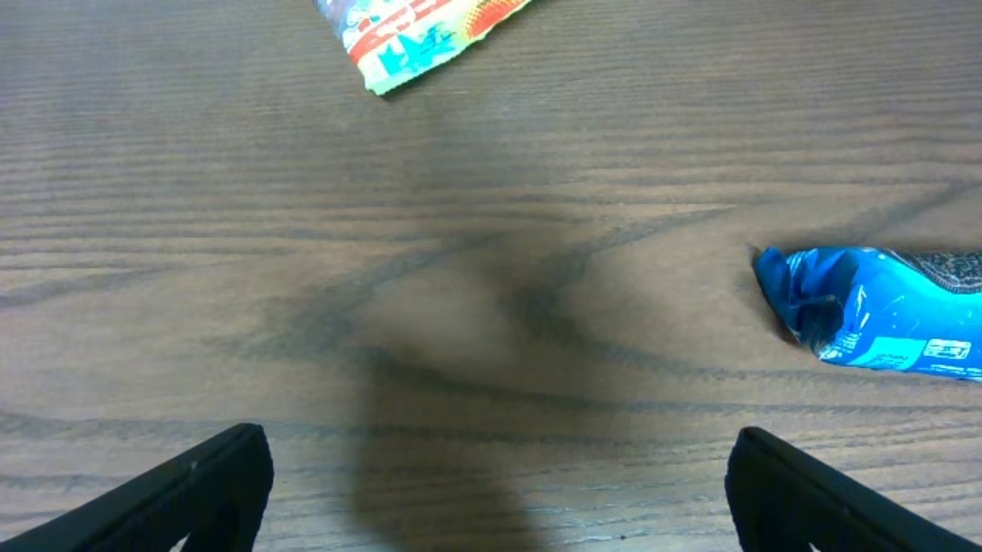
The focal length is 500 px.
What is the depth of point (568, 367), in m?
0.197
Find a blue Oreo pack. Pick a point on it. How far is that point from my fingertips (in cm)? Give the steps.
Where the fingertips would meet: pixel (489, 452), depth ≈ 9.5 cm
Blue Oreo pack: pixel (878, 305), depth ≈ 16.3 cm
Forward = object depth - fingertip depth = 16.3 - 9.5 = 6.8 cm
Right of the fingertips ≈ 12.8 cm
Down from the fingertips ≈ -2.4 cm
Distance = √(forward² + right² + down²) = √(6.8² + 12.8² + (-2.4)²) = 14.7 cm
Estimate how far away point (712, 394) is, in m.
0.192
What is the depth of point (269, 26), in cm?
26.2
